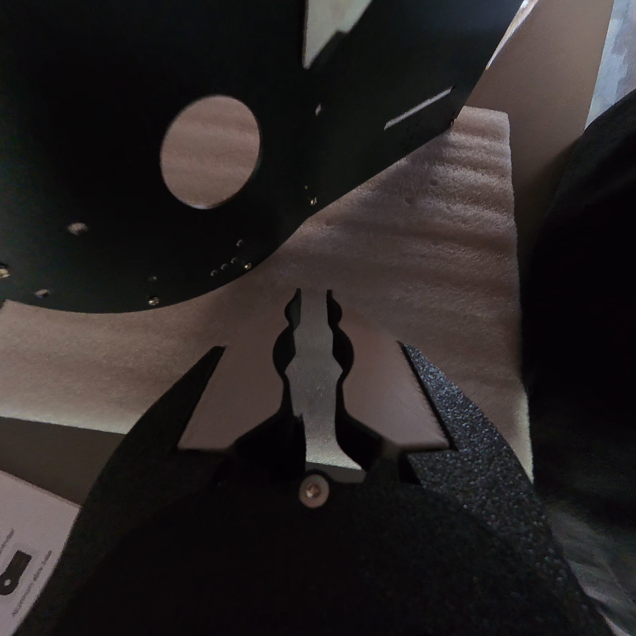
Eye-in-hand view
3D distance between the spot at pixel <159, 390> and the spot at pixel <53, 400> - 2 inches
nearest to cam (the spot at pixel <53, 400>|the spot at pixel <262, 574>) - the spot at pixel <262, 574>
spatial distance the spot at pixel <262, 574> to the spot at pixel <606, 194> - 9 inches
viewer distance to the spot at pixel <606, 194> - 6 inches
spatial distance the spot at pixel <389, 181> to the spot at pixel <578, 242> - 5 inches
